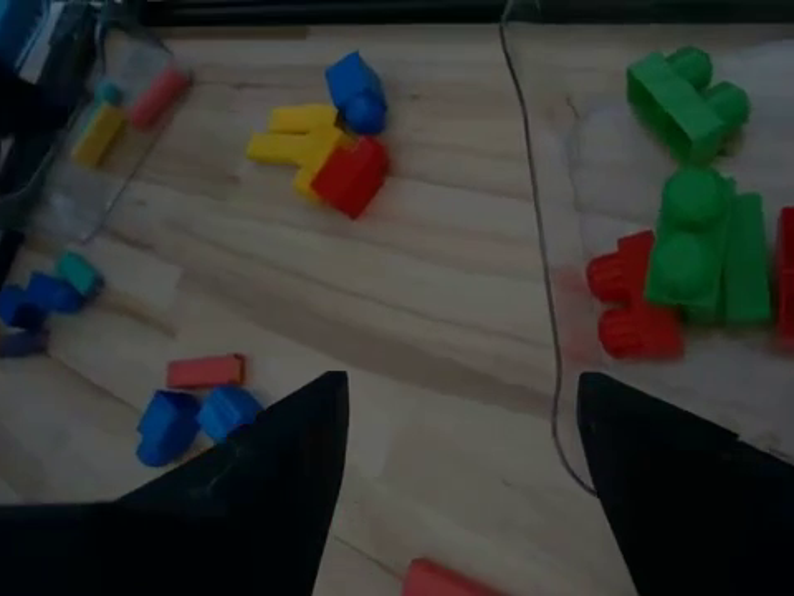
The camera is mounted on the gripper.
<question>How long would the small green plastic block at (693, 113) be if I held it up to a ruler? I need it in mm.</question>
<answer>66</answer>
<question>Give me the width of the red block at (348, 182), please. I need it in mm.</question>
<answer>44</answer>
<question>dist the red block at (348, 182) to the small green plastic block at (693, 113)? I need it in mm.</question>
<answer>226</answer>
